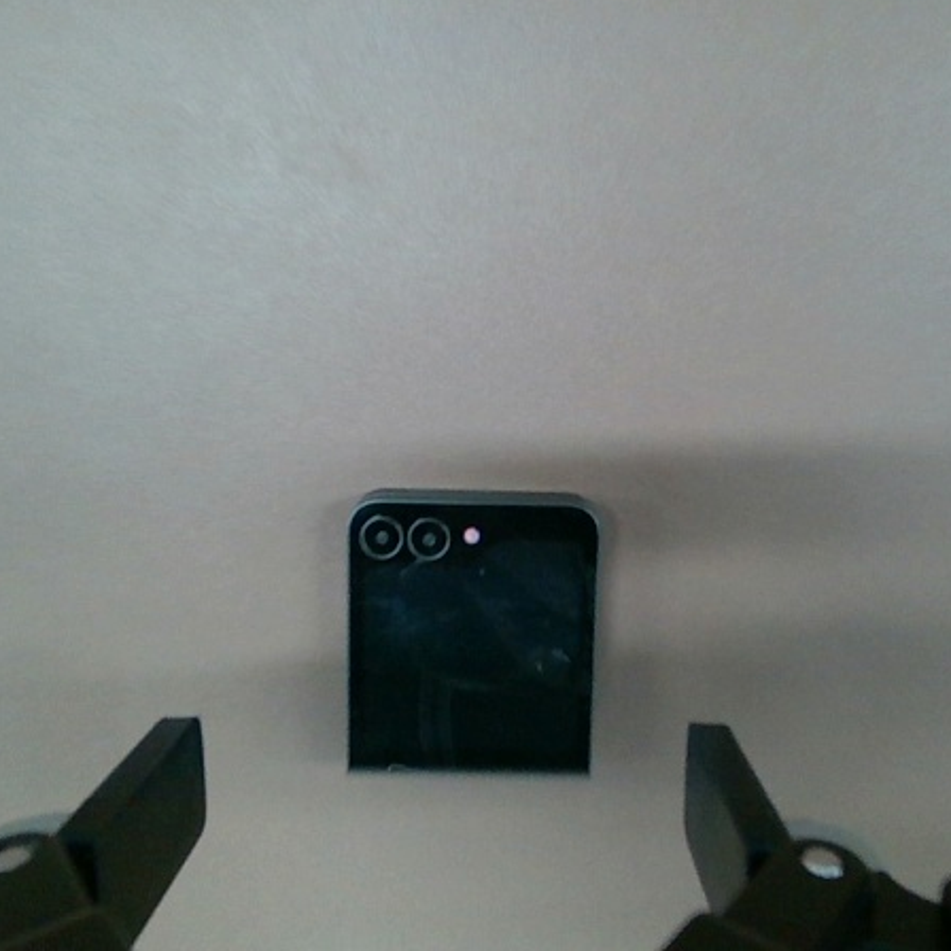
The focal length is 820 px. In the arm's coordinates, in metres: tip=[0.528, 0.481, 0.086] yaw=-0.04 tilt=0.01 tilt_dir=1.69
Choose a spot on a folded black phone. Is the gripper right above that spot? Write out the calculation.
Folded black phone: at (470, 633)
Where the gripper would land: (467, 620)
Gap right in the image ≈ 0.000 m
Gap up in the image ≈ -0.004 m
Image right, in the arm's axes = (cos(yaw), sin(yaw)) = (cos(-0.04), sin(-0.04)) = (0.999, -0.040)
Image up, in the arm's axes = (-sin(yaw), cos(yaw)) = (0.040, 0.999)
Move = gap right × image right + gap up × image up = 0.000 × (0.999, -0.040) + (-0.004) × (0.040, 0.999) = (0.000, -0.004) m
Goal = tip + move = (0.528, 0.481) + (0.000, -0.004) = (0.528, 0.477) m
Length of the move = √(0.000² + (-0.004)²) = 0.004 m
Lined up (within 0.02 m)? 0.004 < 0.02, so yes
